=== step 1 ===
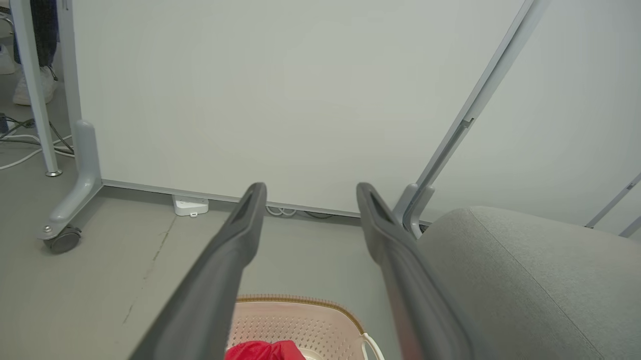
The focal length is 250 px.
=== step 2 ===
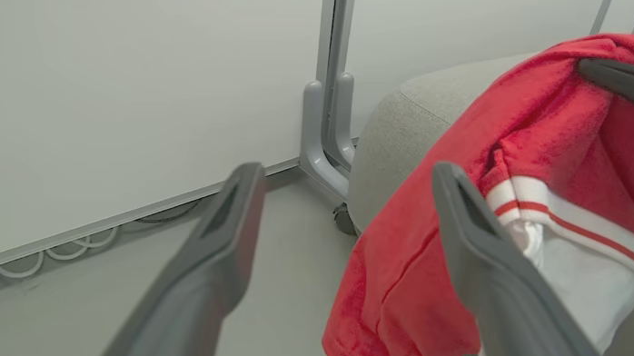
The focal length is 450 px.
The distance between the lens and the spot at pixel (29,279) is 71.8 centimeters.
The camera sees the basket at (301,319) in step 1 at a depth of 46.7 centimeters.
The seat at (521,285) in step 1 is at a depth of 42.1 centimeters.
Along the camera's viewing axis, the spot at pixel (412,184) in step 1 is 84.7 centimeters out.
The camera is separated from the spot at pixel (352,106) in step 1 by 65.2 centimeters.
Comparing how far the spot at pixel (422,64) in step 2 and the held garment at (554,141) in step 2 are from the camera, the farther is the spot at pixel (422,64) in step 2.
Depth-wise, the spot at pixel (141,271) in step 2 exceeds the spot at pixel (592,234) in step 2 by 54.8 centimeters.
